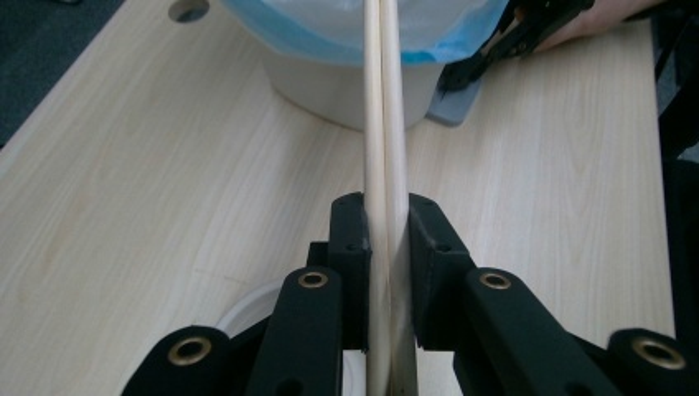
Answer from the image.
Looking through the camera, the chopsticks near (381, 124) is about 10.8 cm away.
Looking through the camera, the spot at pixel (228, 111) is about 35.6 cm away.
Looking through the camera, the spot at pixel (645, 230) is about 29.2 cm away.
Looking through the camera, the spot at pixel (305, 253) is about 29.3 cm away.
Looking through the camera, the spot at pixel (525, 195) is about 30.9 cm away.
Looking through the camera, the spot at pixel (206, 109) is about 35.8 cm away.
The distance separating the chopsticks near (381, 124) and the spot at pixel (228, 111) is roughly 28.7 cm.
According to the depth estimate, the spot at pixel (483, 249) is 29.0 cm from the camera.
